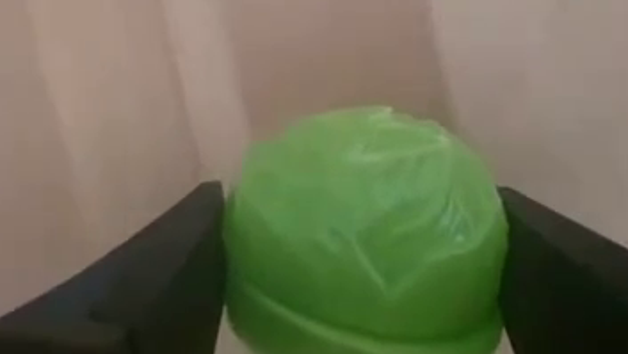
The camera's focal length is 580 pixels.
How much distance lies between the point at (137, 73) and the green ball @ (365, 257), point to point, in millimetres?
77 mm
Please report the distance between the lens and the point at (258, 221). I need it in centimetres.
8.8 cm
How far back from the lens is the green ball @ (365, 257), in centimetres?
8.4 cm
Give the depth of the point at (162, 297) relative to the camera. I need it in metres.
0.070 m
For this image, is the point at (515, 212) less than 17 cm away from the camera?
yes
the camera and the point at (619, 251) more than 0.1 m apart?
no
